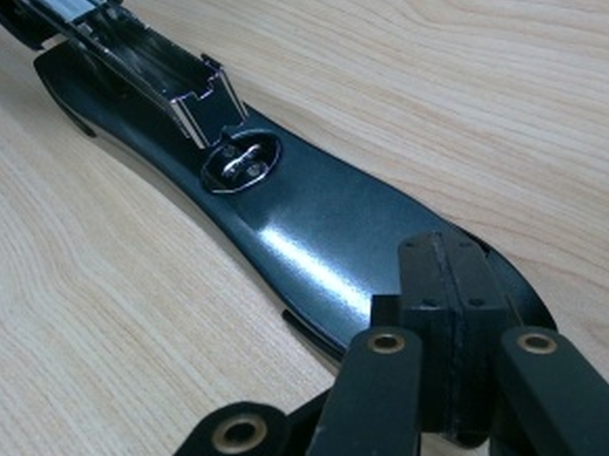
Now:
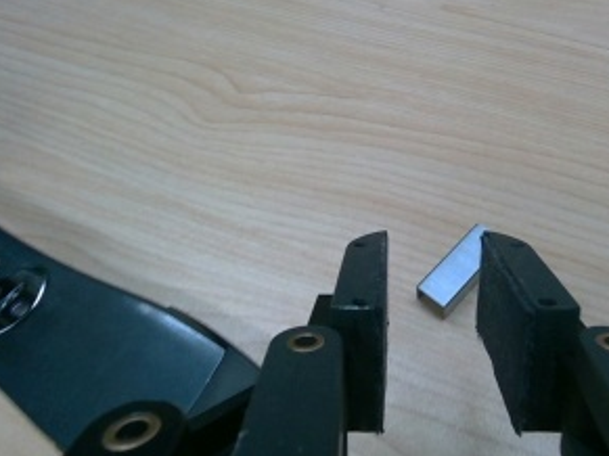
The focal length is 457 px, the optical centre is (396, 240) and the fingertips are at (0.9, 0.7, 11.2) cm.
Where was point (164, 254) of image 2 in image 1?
[383, 144]
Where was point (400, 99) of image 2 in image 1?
out of view
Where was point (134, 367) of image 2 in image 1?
[376, 250]
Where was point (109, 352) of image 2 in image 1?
[351, 230]
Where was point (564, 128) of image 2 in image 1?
out of view
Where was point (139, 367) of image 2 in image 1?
[380, 250]
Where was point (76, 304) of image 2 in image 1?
[311, 176]
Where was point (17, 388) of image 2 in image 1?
[254, 248]
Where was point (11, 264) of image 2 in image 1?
[242, 126]
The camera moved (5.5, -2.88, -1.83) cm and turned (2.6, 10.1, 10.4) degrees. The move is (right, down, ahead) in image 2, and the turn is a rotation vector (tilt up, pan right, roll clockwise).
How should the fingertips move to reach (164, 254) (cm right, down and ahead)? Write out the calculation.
Same point in image 1: (383, 144)
Lens distortion: small
With the camera's turn undone = (383, 144) rotated by (-2.6, -10.1, -10.4) degrees = (286, 175)
Parallax in x = 286 - 164 = 122 px
Pixels from centre = 286 - 396 = -110 px
Depth = (focal length · move right - pixels from centre · move ahead) / parallax = (457 · 5.5 - (-110) · (-1.83)) / 122 = (2513.5 - 201.3) / 122 = 2312.2 / 122 = 19.0 cm
Right of the camera = (x - centre x) · depth / focal length = (164 - 396) · 19.0 / 457 = -9.6 cm
Down from the camera = (y - centre y) · depth / focal length = (254 - 240) · 19.0 / 457 = 0.6 cm
Offset = (right, down, depth) - fingertips = (-9.6, 0.6, 19.0) - (0.9, 0.7, 11.2) = (-10.5, -0.1, 7.8) cm
Would closing now pinch that exact spot? no
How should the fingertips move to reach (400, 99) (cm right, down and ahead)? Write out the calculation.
Same point in image 1: out of view, so can't triangulate
Depth by eye ≈ 22.4 cm
Right of the camera = (x - centre x) · depth / focal length = (400 - 396) · 22.4 / 457 = 0.2 cm
Down from the camera = (y - centre y) · depth / focal length = (99 - 240) · 22.4 / 457 = -6.9 cm
Offset = (right, down, depth) - fingertips = (0.2, -6.9, 22.4) - (0.9, 0.7, 11.2) = (-0.7, -7.6, 11.2) cm
Would closing now pinch that exact spot? no
